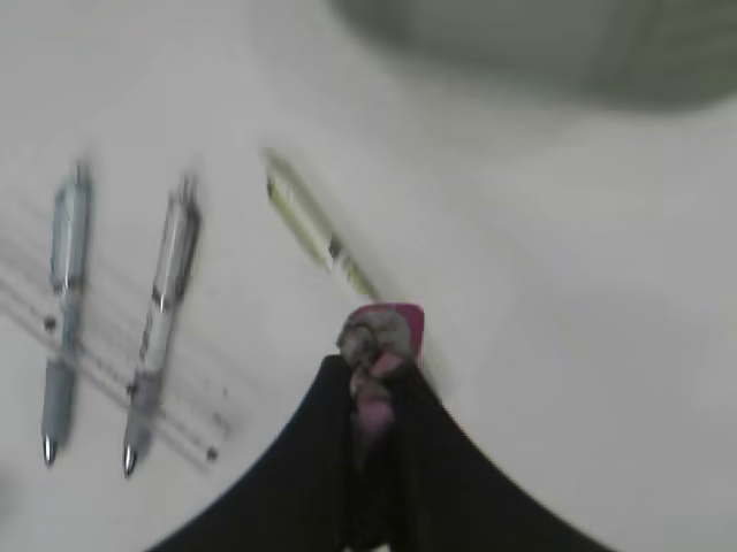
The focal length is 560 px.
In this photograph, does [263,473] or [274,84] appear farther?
[274,84]

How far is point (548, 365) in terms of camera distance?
0.28 metres

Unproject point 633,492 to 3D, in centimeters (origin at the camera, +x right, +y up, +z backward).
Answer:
(13.3, -12.0, -28.7)

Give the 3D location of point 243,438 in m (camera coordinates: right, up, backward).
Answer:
(-0.066, -0.096, -0.295)

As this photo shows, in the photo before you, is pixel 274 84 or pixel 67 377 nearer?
pixel 274 84

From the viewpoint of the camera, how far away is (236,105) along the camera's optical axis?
268mm

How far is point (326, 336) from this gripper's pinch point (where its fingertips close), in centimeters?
16.6

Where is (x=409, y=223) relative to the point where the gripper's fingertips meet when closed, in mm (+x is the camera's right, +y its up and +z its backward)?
(20, 41, -152)

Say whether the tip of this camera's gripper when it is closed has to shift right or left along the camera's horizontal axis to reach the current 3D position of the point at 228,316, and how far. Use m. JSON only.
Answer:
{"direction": "left", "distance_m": 0.071}

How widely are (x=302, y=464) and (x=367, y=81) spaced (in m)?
0.21

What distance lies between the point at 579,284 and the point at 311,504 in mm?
231

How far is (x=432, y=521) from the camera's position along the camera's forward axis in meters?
0.06

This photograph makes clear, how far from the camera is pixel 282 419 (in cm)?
29.3

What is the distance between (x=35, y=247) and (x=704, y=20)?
32.5 cm

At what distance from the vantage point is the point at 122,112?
0.27m

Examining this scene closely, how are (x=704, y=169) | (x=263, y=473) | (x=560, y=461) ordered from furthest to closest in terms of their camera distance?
(x=560, y=461), (x=704, y=169), (x=263, y=473)

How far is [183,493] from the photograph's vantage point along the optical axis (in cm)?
30.1

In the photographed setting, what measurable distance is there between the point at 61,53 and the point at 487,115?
0.20m

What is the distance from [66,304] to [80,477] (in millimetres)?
97

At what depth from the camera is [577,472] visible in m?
0.29

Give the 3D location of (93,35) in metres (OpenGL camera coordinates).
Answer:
(-0.129, 0.103, -0.266)

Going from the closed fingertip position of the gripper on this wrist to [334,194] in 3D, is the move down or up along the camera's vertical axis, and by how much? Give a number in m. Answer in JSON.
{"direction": "up", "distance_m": 0.055}

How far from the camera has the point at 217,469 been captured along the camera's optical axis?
0.30m

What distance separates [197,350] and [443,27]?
0.20m

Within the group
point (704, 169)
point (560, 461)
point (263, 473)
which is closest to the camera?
point (263, 473)

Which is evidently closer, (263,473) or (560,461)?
(263,473)

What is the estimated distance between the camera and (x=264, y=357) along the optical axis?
28.8 centimetres
